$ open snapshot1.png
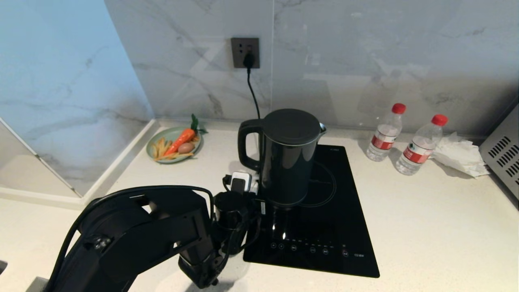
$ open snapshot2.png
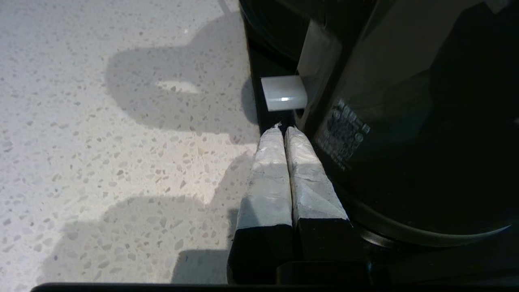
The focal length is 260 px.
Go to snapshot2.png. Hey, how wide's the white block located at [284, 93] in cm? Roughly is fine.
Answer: 2 centimeters
